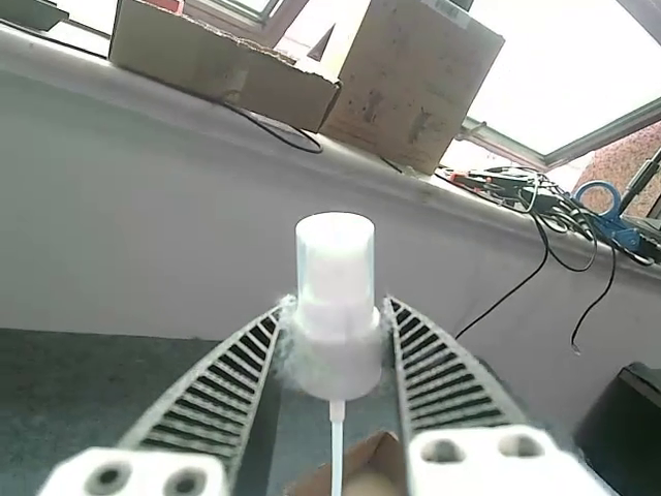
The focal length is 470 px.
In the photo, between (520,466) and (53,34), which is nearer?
(520,466)

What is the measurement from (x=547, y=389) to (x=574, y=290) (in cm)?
25.8

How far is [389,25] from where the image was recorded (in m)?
0.478

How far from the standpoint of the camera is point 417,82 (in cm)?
52.0

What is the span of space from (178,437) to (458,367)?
5.8 cm

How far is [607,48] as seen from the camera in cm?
82.9

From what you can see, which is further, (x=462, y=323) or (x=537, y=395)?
(x=537, y=395)

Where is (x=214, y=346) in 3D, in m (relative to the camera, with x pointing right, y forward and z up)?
(-0.137, 0.547, -0.116)

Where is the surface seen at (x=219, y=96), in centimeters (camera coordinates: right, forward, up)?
(-9.4, 39.3, 12.7)

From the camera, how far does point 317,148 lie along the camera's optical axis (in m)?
0.456

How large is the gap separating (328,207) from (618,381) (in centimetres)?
96.3

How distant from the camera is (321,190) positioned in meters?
0.522

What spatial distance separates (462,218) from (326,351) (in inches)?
21.99

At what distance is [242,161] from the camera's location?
46.4 cm

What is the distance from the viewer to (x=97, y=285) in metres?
0.462

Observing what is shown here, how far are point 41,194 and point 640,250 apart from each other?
3.156ft

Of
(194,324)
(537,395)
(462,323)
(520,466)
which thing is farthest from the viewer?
(537,395)

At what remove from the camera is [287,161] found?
1.570 ft

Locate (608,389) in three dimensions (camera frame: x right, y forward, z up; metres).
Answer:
(0.652, 1.098, -0.331)

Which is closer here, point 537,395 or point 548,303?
point 548,303

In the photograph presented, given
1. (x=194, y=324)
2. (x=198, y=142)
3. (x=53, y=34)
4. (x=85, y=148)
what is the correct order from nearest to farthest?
(x=53, y=34) → (x=85, y=148) → (x=198, y=142) → (x=194, y=324)

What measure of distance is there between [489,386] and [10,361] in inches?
17.96

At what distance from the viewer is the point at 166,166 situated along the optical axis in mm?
436
